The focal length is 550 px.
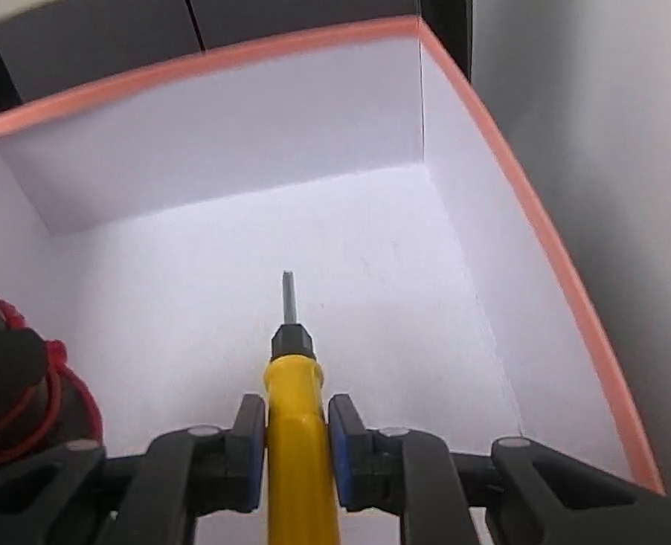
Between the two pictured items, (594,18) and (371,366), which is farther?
(594,18)

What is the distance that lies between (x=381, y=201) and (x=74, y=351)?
230 millimetres

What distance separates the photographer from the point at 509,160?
23.2 centimetres

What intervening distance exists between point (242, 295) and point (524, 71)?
406 mm

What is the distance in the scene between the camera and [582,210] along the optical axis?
476mm

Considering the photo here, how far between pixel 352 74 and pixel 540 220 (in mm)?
183

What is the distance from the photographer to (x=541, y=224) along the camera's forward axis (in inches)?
8.11

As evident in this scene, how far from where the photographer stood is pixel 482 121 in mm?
253

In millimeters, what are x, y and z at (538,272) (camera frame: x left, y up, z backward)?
(-83, 0, -215)

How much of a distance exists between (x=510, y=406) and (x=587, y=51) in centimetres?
30.9

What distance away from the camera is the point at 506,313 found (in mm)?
268

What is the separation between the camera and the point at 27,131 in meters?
0.314

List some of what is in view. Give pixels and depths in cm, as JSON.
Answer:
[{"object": "screwdriver", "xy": [302, 455], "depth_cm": 11.7}]

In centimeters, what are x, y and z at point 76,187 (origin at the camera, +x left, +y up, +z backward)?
(18.5, 6.1, -36.0)

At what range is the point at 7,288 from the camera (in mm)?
315

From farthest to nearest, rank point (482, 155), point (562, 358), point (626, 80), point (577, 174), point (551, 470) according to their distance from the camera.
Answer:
point (577, 174), point (626, 80), point (482, 155), point (562, 358), point (551, 470)

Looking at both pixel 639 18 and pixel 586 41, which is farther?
pixel 586 41

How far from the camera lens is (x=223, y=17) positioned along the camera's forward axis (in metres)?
0.744
